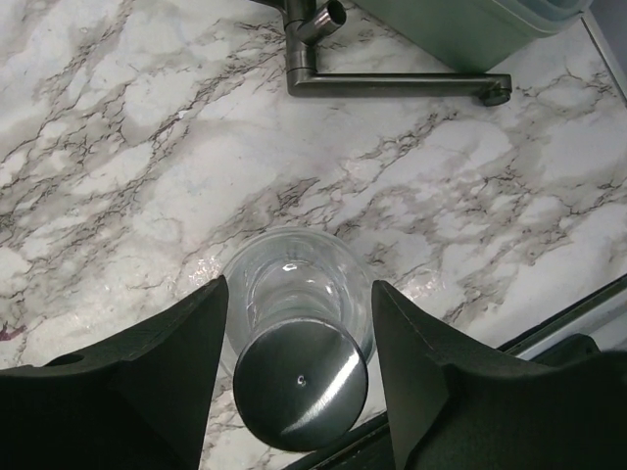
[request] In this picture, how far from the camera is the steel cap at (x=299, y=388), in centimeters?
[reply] 9.1 cm from the camera.
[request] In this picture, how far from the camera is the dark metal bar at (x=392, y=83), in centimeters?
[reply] 32.3 cm from the camera.
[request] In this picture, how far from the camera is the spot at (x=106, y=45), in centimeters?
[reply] 32.7 cm from the camera.
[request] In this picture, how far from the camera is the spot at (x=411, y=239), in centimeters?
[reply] 34.2 cm from the camera.
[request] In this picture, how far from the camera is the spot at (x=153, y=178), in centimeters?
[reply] 32.7 cm from the camera.
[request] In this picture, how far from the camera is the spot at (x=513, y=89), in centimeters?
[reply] 35.5 cm from the camera.
